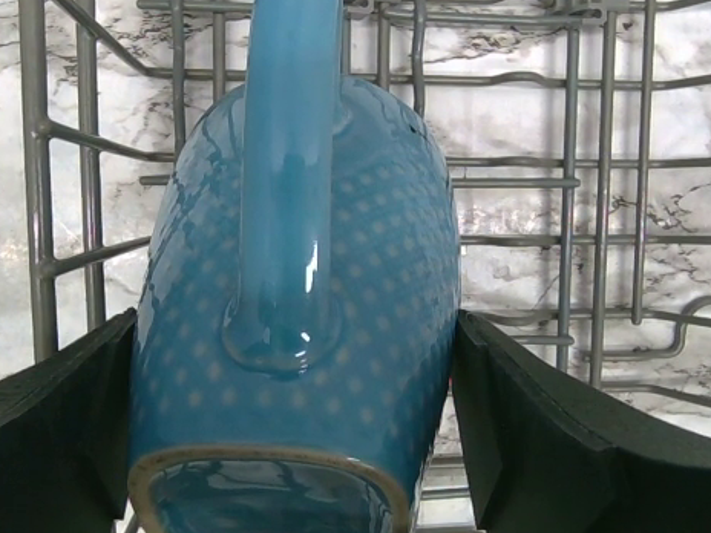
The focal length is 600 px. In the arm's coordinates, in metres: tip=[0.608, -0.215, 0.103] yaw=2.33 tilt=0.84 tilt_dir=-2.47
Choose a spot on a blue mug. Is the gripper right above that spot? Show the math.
Blue mug: pixel (301, 300)
Spot straight below the gripper: (301, 330)
Gap right in the picture ≈ -0.004 m
Gap up in the picture ≈ 0.013 m
Picture right, in the arm's axes = (cos(yaw), sin(yaw)) = (cos(2.33), sin(2.33)) = (-0.688, 0.725)
Picture up, in the arm's axes = (-sin(yaw), cos(yaw)) = (-0.725, -0.688)
Move = gap right * picture right + gap up * picture up = -0.004 * (-0.688, 0.725) + 0.013 * (-0.725, -0.688) = (-0.007, -0.012) m
Goal = tip + move = (0.608, -0.215) + (-0.007, -0.012) = (0.601, -0.227) m
Distance to move = sqrt((-0.007)^2 + (-0.012)^2) = 0.014 m
Lined up (within 0.02 m)? 0.014 < 0.02, so yes
